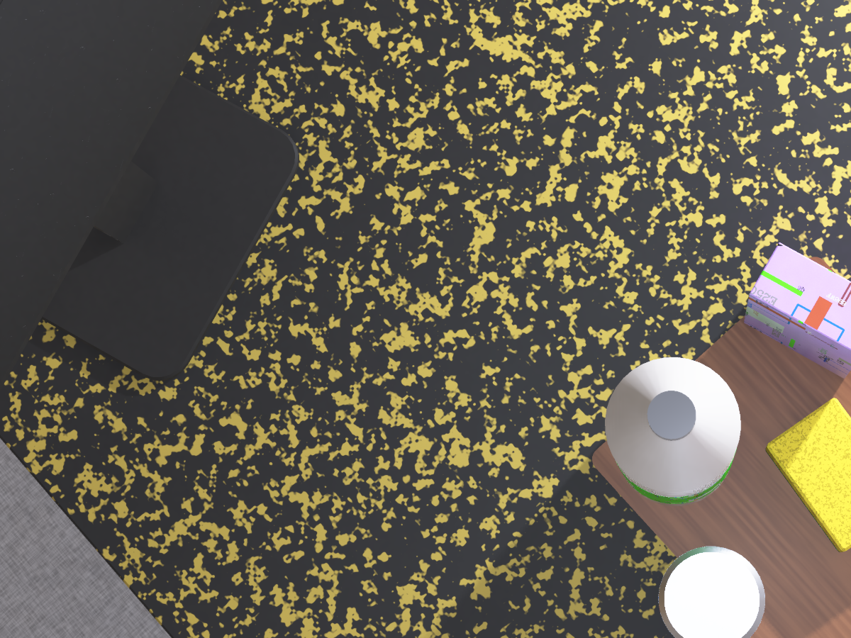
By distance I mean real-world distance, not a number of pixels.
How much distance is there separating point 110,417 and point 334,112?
295 millimetres

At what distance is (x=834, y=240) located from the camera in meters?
1.690

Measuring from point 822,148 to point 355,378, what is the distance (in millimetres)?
397

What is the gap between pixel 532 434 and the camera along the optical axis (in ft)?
5.573

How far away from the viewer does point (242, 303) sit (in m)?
1.737

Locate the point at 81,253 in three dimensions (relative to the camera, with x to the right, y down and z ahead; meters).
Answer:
(-0.268, -0.051, 1.747)

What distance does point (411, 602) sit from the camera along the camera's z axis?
169.4 cm

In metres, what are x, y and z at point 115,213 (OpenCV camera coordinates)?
(-0.234, -0.079, 1.688)

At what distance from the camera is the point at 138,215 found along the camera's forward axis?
1.742 m

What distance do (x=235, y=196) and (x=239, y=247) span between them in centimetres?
4.0

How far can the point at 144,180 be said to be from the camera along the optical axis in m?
1.712

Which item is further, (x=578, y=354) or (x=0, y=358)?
(x=578, y=354)

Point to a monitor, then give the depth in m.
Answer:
[139, 211], 1.739 m

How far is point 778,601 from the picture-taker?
1.661 metres

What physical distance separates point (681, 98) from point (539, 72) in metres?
0.111

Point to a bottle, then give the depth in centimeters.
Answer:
[673, 430], 137.6 centimeters

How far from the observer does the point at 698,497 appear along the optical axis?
62.96 inches

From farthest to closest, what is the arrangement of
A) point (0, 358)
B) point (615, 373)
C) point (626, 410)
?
point (615, 373), point (0, 358), point (626, 410)
